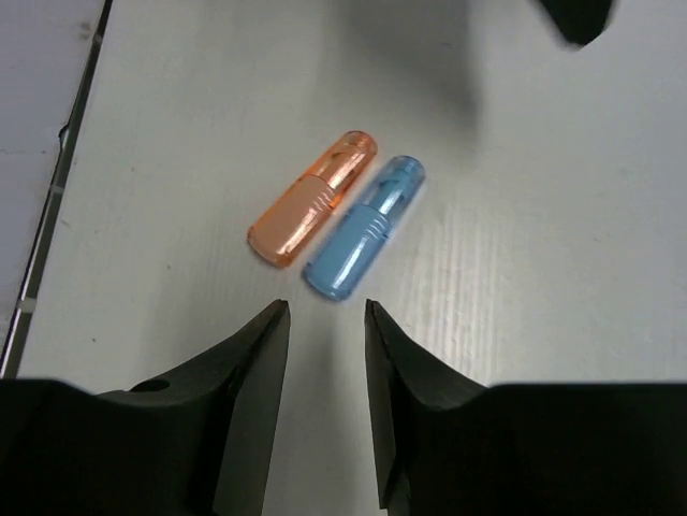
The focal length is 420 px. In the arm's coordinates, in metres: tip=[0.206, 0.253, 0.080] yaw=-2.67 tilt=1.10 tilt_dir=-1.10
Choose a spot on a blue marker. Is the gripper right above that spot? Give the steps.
Blue marker: pixel (335, 269)
Going straight down, the gripper lands at: (331, 324)
Error right in the image ≈ 0.003 m
Error up in the image ≈ 0.025 m
Image right, in the arm's axes = (cos(yaw), sin(yaw)) = (cos(-2.67), sin(-2.67)) = (-0.891, -0.454)
Image up, in the arm's axes = (-sin(yaw), cos(yaw)) = (0.454, -0.891)
Move = error right × image right + error up × image up = 0.003 × (-0.891, -0.454) + 0.025 × (0.454, -0.891) = (0.009, -0.024) m
Goal = tip + move = (0.206, 0.253) + (0.009, -0.024) = (0.215, 0.229) m
Length of the move = √(0.009² + (-0.024)²) = 0.026 m
Lined up (within 0.02 m)? 0.026 ≥ 0.02, so no
